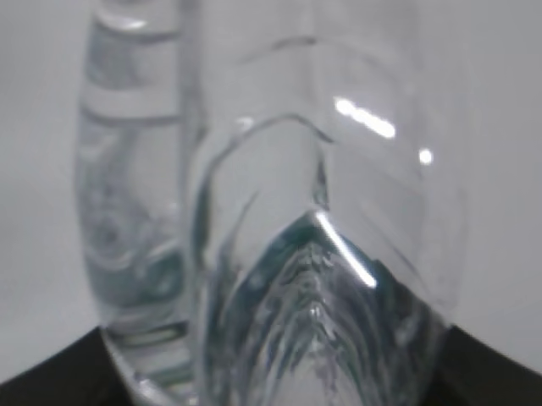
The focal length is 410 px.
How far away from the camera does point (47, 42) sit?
0.235m

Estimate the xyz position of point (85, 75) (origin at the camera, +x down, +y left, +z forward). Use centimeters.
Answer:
(-7.1, 11.8, 26.3)

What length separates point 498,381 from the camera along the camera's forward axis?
0.064m

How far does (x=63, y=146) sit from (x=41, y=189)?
1.16 inches

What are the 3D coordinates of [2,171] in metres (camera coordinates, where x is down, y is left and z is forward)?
(-0.009, 0.140, 0.217)

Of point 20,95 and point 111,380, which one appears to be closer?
point 111,380

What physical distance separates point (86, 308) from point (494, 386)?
280 millimetres

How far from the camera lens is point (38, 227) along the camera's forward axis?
9.52 inches

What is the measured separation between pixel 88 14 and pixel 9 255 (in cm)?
15.2

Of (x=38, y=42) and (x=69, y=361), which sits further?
(x=38, y=42)

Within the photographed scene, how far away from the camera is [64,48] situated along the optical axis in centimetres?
24.8

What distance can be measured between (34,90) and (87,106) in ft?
0.124

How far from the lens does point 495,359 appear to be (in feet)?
0.232

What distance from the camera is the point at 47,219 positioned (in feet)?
0.811

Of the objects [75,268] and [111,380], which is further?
[75,268]

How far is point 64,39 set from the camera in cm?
24.7

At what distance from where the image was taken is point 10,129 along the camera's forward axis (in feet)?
0.718
